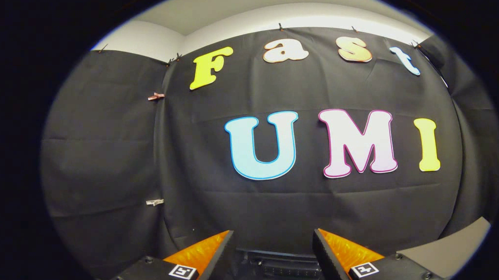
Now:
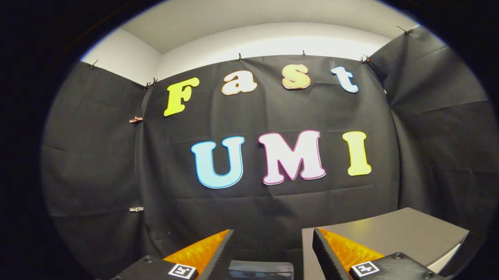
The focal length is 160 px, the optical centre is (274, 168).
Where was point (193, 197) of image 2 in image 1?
[226, 190]
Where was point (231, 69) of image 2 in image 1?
[271, 37]
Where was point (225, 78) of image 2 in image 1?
[267, 46]
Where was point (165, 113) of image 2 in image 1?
[191, 87]
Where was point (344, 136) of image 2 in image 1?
[416, 122]
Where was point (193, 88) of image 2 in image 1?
[226, 57]
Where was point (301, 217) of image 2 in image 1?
[363, 221]
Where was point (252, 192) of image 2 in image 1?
[306, 187]
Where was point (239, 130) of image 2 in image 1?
[290, 104]
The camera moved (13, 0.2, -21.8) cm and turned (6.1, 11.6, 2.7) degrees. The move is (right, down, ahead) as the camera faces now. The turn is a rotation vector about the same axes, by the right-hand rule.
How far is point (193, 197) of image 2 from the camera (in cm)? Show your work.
Match in image 1: (226, 190)
Lens distortion: too large to triangulate
Estimated depth ~ 84.3 cm
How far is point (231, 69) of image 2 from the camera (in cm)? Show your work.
Match in image 1: (271, 37)
Lens distortion: too large to triangulate
Estimated depth ~ 94.1 cm
